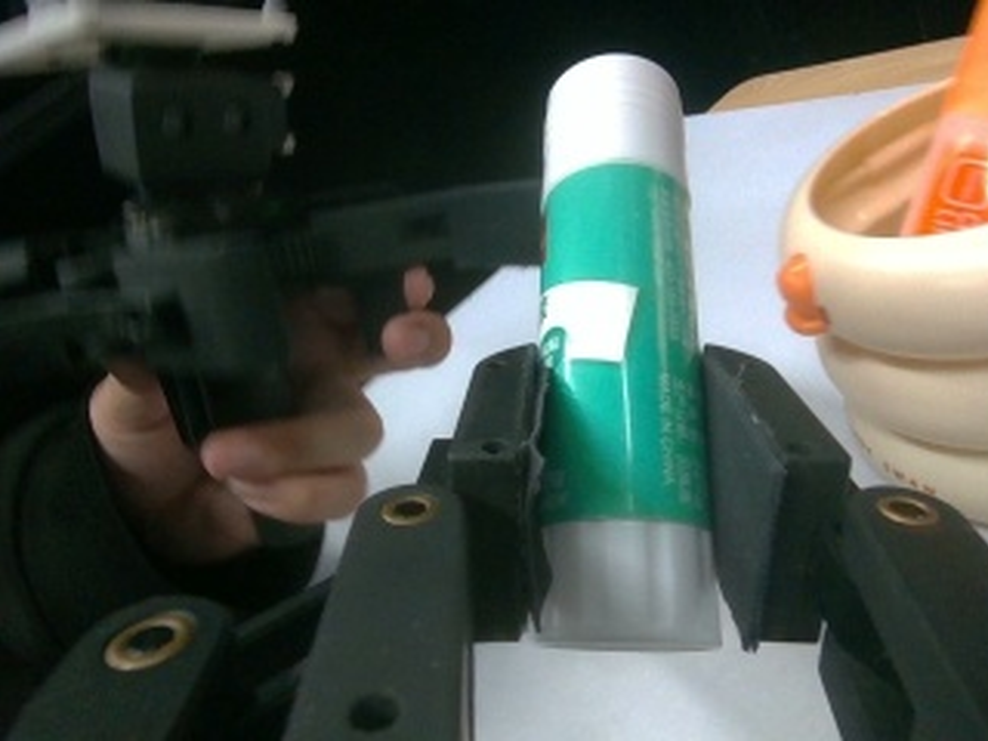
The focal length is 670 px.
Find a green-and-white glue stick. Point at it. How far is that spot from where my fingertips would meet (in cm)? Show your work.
Where the fingertips would meet: at (604, 409), depth ≈ 11.2 cm
Green-and-white glue stick: at (622, 334), depth ≈ 8.4 cm
Forward = object depth - fingertip depth = 8.4 - 11.2 = -2.8 cm
Right of the fingertips ≈ 0.0 cm
Down from the fingertips ≈ -1.1 cm
Straight-line distance = √(forward² + right² + down²) = √((-2.8)² + 0.0² + (-1.1)²) = 3.0 cm
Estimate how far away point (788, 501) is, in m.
0.065
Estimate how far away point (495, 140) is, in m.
1.182
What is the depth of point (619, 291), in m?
0.087
